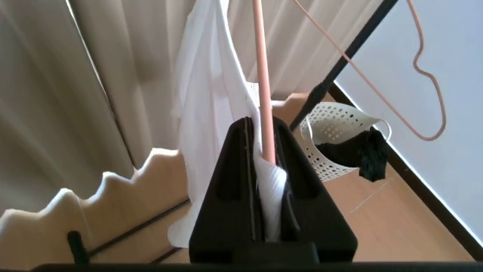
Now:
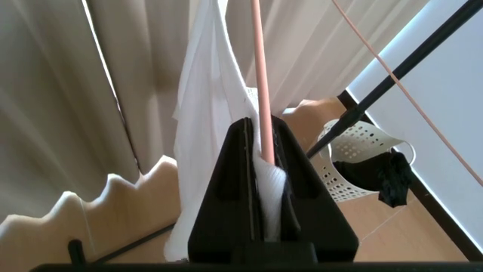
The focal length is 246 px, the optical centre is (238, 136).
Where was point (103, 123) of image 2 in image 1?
[93, 118]
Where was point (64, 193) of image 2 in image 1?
[61, 190]
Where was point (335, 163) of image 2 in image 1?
[319, 145]
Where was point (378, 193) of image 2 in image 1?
[358, 169]
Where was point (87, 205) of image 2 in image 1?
[84, 202]
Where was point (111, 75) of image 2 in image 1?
[97, 70]
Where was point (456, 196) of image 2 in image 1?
[432, 168]
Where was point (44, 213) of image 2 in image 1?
[41, 208]
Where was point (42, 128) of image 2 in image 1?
[36, 125]
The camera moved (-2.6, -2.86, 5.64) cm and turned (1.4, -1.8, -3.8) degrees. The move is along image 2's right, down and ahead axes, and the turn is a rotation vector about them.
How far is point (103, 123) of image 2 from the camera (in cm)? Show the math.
Match in image 1: (93, 118)
Lens distortion: small
With the camera's turn undone = (93, 118) rotated by (-1.4, 1.8, 3.8) degrees = (105, 115)
Disparity in y = 115 - 123 = -8 px, too small to triangulate
Depth by eye ~ 70.8 cm
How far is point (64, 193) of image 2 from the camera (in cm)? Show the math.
Match in image 1: (61, 190)
Lens distortion: small
With the camera's turn undone = (61, 190) rotated by (-1.4, 1.8, 3.8) degrees = (68, 184)
Disparity in y = 184 - 193 = -9 px, too small to triangulate
Depth by eye ~ 98.2 cm
